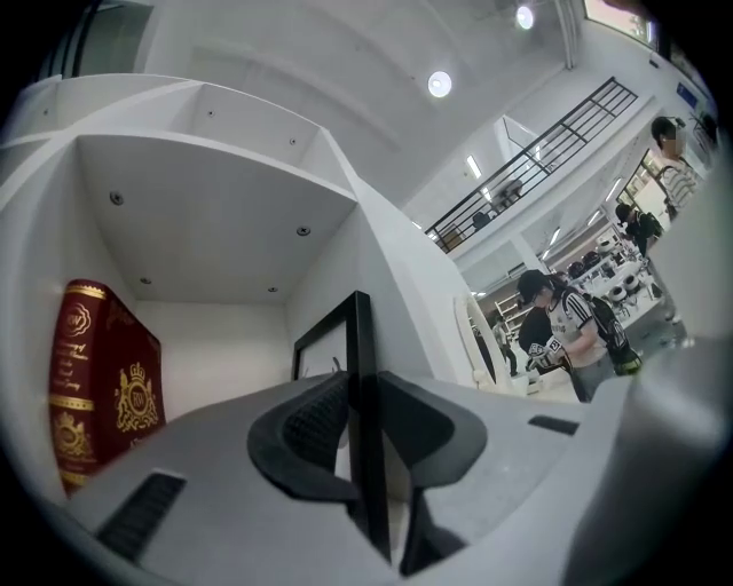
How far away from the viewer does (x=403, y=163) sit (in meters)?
3.485

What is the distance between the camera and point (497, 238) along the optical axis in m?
2.814

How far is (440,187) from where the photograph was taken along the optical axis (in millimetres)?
3831

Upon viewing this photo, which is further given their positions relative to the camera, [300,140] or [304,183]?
[300,140]

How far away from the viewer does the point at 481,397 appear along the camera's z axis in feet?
0.174

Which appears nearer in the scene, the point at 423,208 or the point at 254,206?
the point at 254,206

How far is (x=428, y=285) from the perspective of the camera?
2.783 feet

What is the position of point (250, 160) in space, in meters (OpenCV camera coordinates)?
(-0.083, -0.096, 0.095)

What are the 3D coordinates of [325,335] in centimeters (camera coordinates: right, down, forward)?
(-3.5, 4.0, 15.2)

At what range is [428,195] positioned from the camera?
4026 millimetres

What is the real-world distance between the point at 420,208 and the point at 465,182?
1.358 meters

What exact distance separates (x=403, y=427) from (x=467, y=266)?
391.3 centimetres

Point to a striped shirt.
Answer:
(573, 326)

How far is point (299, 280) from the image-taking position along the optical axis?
252 millimetres

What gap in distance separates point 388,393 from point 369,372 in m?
0.023

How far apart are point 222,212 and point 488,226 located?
12.940 ft

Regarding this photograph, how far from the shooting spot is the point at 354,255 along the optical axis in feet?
0.531

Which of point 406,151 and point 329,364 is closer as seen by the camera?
point 329,364
